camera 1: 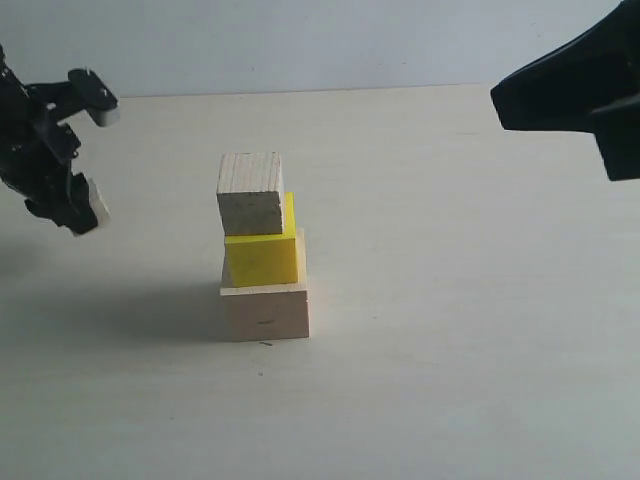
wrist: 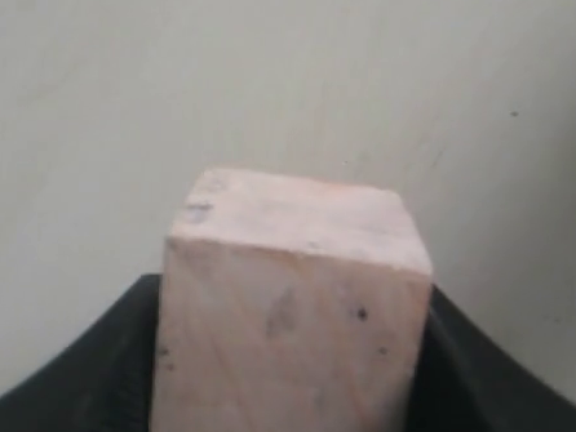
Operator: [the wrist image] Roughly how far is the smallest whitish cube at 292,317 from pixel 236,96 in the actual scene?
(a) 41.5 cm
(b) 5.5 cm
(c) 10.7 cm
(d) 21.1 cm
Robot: c
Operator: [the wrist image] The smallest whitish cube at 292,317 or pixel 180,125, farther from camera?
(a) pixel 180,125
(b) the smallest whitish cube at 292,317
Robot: a
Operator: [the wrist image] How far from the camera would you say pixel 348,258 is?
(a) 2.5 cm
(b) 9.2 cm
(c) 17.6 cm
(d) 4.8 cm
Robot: b
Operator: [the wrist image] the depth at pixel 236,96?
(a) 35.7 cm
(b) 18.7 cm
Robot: b
